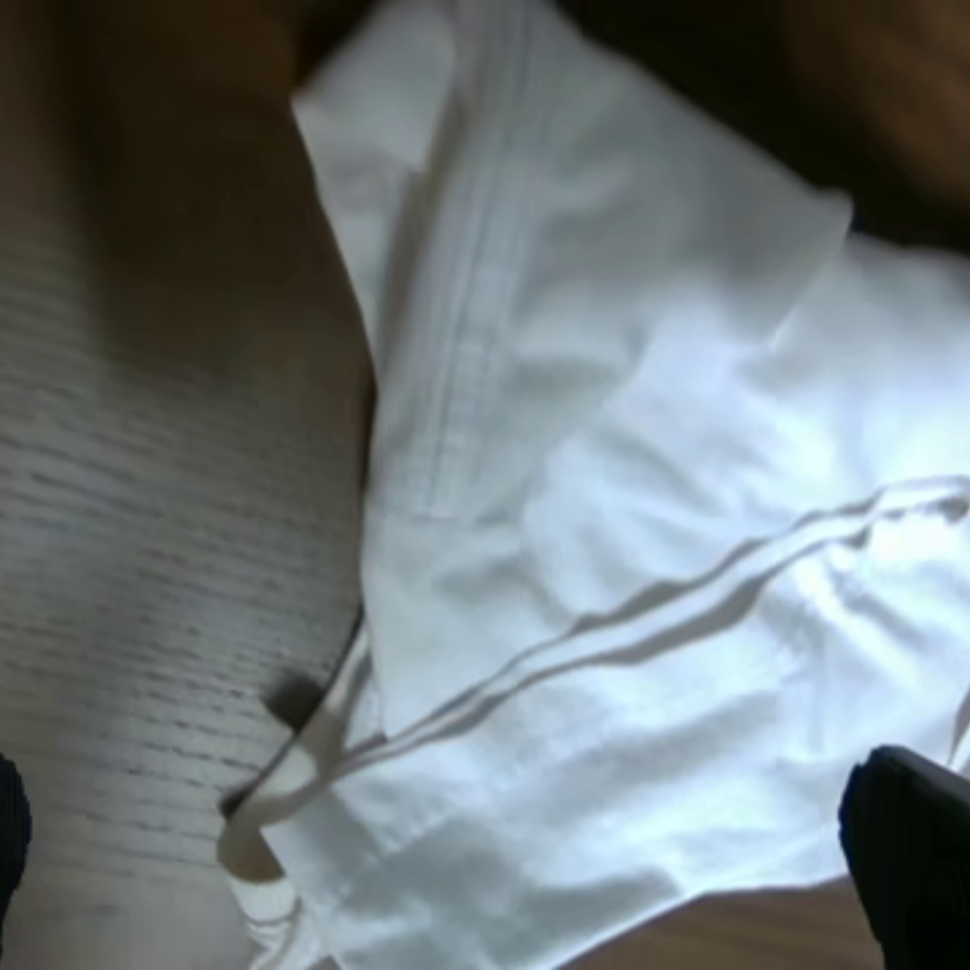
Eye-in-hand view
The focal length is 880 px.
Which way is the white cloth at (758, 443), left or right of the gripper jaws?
Right, I think.
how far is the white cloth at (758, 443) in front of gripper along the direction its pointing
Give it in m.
Looks like 0.089 metres.
